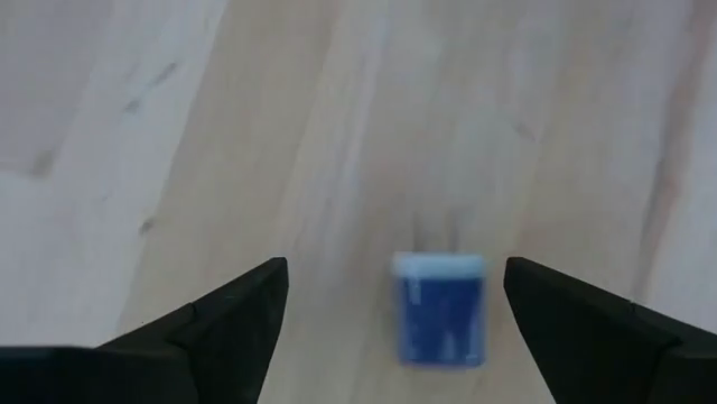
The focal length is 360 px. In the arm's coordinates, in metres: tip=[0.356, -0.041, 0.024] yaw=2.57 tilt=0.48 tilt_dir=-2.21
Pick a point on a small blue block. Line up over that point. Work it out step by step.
Small blue block: at (440, 311)
Where the gripper would land: (385, 265)
Gap right in the picture ≈ 0.014 m
Gap up in the picture ≈ -0.012 m
Picture right, in the arm's axes = (cos(yaw), sin(yaw)) = (cos(2.57), sin(2.57)) = (-0.841, 0.541)
Picture up, in the arm's axes = (-sin(yaw), cos(yaw)) = (-0.541, -0.841)
Move = gap right × picture right + gap up × picture up = 0.014 × (-0.841, 0.541) + (-0.012) × (-0.541, -0.841) = (-0.005, 0.018) m
Goal = tip + move = (0.356, -0.041) + (-0.005, 0.018) = (0.351, -0.023) m
Length of the move = √((-0.005)² + 0.018²) = 0.019 m
Lined up before the move (within 0.02 m)? 0.019 < 0.02, so yes
